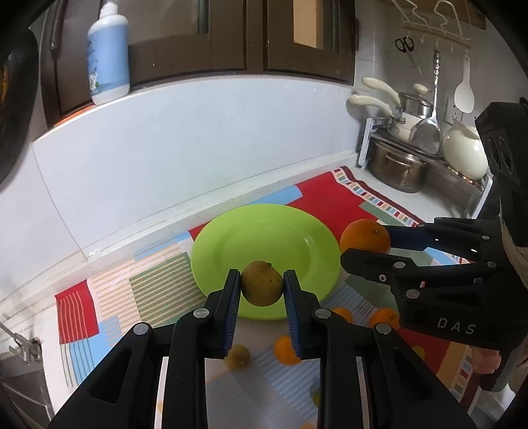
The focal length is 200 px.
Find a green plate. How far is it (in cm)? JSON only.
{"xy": [283, 236], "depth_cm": 33.1}
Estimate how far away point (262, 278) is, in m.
0.107
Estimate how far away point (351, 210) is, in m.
0.398
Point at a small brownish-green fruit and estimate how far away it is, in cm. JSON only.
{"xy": [261, 283], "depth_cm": 10.6}
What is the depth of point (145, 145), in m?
0.227
